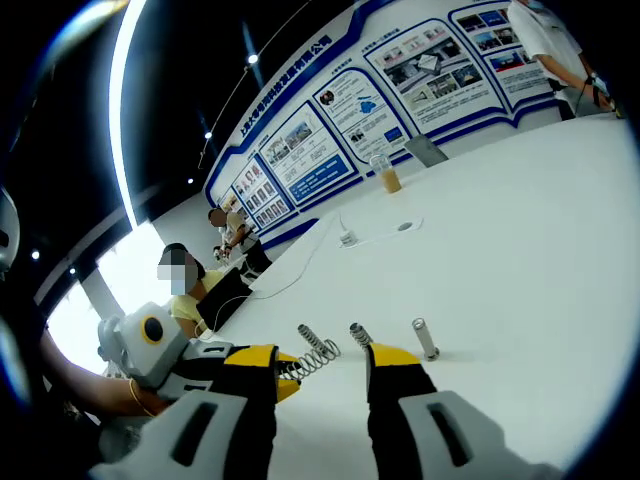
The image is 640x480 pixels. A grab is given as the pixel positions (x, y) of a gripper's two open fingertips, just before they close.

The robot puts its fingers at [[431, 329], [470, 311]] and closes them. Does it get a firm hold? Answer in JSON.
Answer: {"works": false, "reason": "finger_hits_object"}

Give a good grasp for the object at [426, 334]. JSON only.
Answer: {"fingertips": [[406, 350], [447, 332]]}

